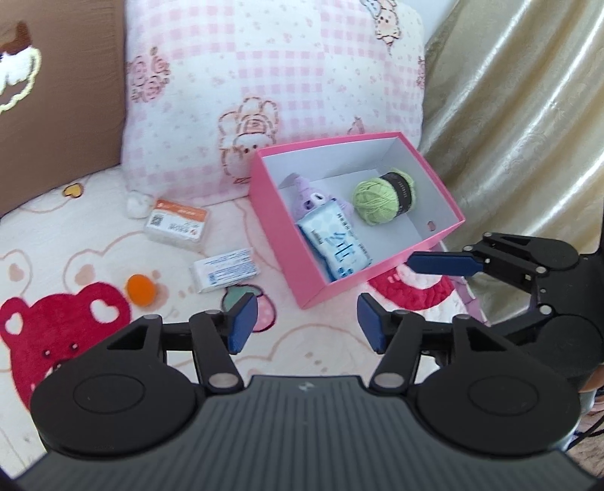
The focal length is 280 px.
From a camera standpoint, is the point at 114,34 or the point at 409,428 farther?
the point at 114,34

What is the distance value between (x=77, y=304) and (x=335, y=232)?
386 mm

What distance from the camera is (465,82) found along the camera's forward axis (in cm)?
59.7

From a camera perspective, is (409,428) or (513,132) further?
(513,132)

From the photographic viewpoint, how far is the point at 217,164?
1.253ft

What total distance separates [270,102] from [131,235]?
285 millimetres

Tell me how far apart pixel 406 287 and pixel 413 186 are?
18.2 centimetres

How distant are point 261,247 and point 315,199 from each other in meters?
0.110

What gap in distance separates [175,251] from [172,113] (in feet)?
0.630

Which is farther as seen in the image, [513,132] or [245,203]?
[513,132]

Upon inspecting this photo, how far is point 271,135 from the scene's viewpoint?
16.17 inches

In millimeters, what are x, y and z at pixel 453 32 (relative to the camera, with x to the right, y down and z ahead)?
(419, -567, 562)

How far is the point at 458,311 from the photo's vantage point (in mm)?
447

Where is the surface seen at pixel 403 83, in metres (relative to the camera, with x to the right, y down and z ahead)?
(0.204, -0.310, 0.500)

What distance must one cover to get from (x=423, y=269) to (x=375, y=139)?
32.7 cm

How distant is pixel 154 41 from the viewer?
27.0 centimetres

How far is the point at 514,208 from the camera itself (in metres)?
0.566

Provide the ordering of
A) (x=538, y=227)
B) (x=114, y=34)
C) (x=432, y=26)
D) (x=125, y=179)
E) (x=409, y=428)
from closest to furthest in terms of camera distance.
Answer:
1. (x=409, y=428)
2. (x=114, y=34)
3. (x=125, y=179)
4. (x=538, y=227)
5. (x=432, y=26)

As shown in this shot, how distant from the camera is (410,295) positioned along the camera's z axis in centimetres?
43.9

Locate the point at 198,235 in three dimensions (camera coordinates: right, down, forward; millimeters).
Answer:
(-141, 4, 357)

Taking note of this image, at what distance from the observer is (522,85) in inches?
19.03

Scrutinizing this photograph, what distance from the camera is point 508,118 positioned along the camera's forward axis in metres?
0.541

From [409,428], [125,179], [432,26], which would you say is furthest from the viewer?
[432,26]
